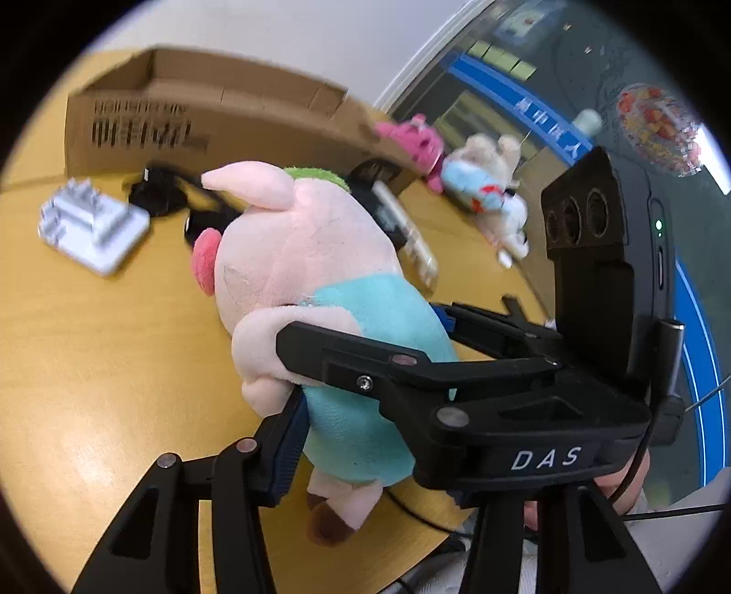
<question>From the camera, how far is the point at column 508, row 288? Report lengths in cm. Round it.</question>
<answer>The point at column 508, row 288 sits about 57 centimetres away.</answer>
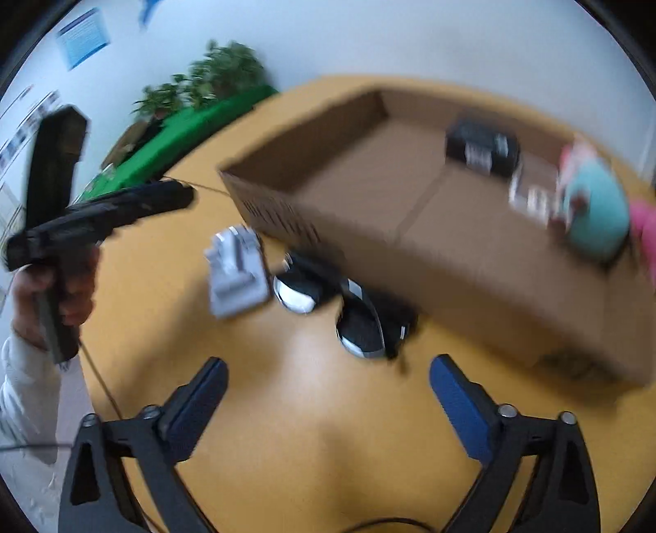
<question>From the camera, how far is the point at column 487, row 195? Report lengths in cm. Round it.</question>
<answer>The point at column 487, row 195 sits about 26 centimetres away.</answer>
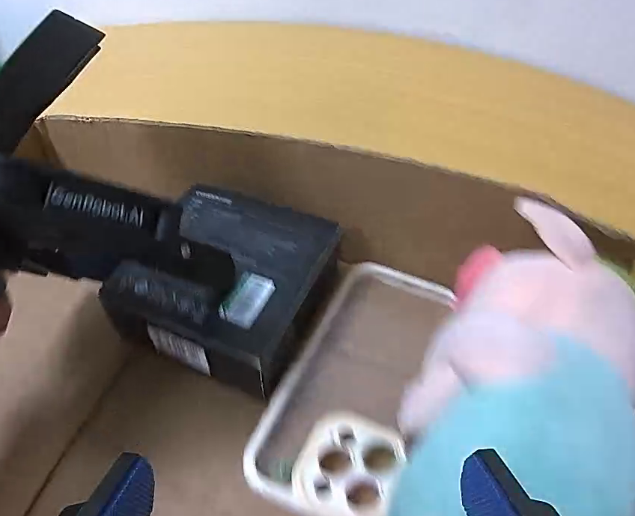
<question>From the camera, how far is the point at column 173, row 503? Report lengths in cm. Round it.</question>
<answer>The point at column 173, row 503 sits about 17 centimetres away.</answer>
